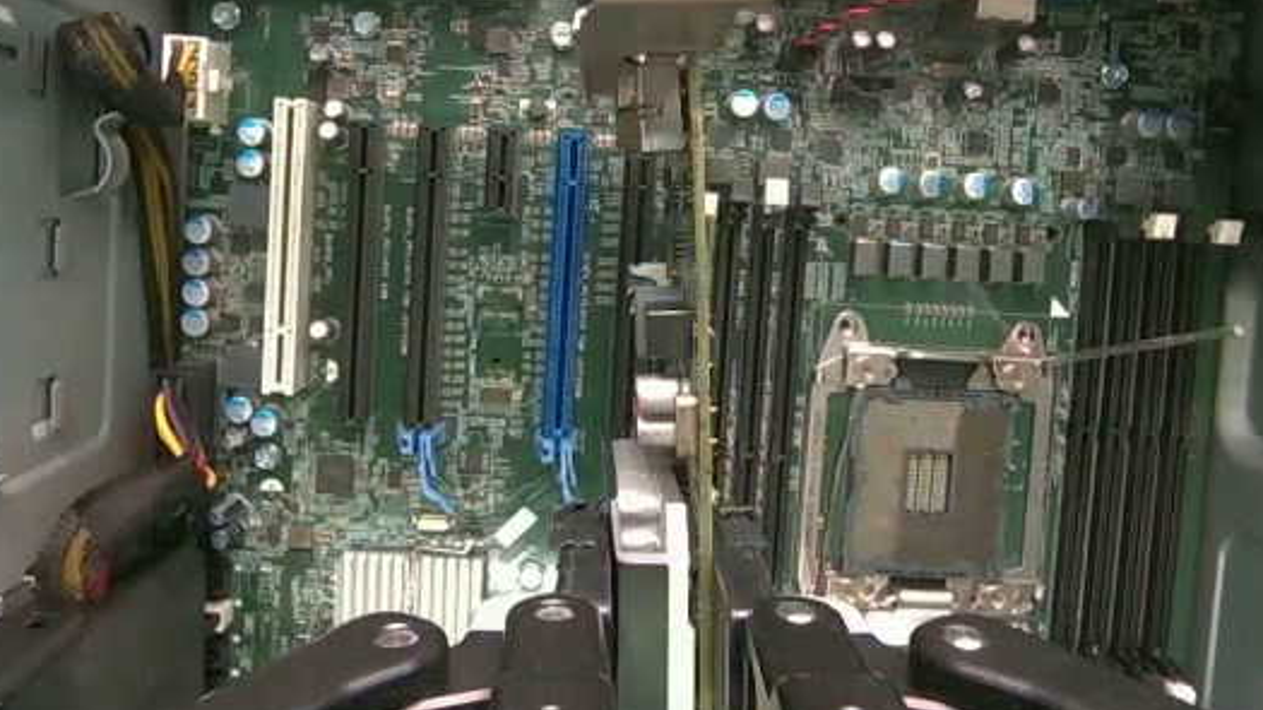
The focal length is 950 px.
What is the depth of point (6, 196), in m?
0.207
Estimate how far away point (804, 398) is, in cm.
29.0
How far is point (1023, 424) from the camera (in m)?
0.294
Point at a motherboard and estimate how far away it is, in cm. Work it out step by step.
Location: (441, 256)
Edges: (183, 325), (1078, 303)
Span in pixels = √((1078 - 183)² + (325 - 303)²) = 895 px
True span ≈ 27.2 cm
Distance from the camera = focal length × true span / span in pixels = 950 × 27.2 / 895 = 28.9 cm
